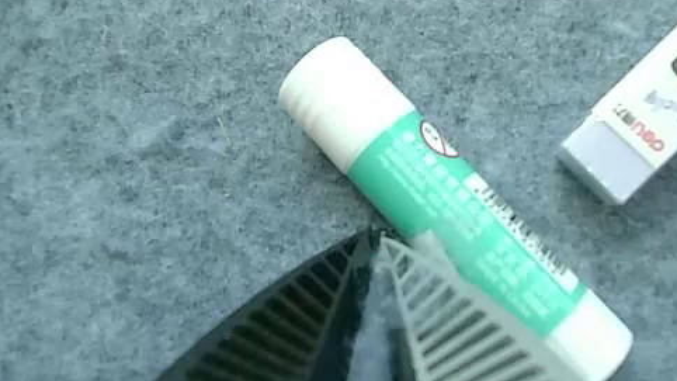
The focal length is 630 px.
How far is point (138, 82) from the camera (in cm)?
14.7
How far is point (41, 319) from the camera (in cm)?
14.6
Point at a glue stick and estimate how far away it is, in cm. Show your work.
Pixel: (371, 131)
Edge pixels: (301, 59), (606, 378)
Size in the image = √((606 − 301)² + (378 − 59)²) = 441 px
Real size ≈ 8.2 cm
Distance from the camera = focal length × real size ÷ size in the image = 630 × 8.2 ÷ 441 = 11.7 cm
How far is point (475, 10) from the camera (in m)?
0.138
